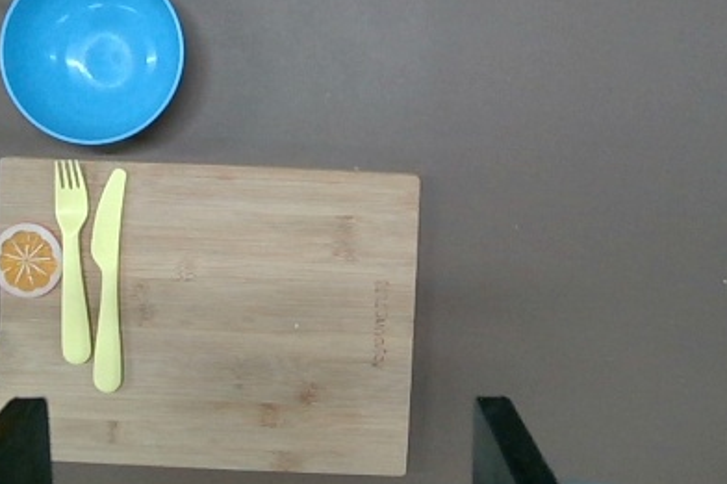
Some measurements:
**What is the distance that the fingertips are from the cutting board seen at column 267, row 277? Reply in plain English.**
About 400 mm straight-line.

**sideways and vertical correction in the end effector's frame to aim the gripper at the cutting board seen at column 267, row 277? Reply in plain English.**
Move 22 mm to the left and 78 mm down.

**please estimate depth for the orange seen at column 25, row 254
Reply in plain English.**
Close to 557 mm.

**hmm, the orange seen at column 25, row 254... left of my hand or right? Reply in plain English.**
Left, no doubt.

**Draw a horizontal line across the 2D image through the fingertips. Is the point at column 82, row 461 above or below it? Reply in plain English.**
In the 2D image, the point at column 82, row 461 is below the fingertips.

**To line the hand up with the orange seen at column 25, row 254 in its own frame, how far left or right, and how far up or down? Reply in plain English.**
In the end effector's frame, pointing the fingers straight at the orange seen at column 25, row 254 calls for a shift of 211 mm to the left and 60 mm down.

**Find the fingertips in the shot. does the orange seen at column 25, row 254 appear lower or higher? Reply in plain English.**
The orange seen at column 25, row 254 is higher in the shot.

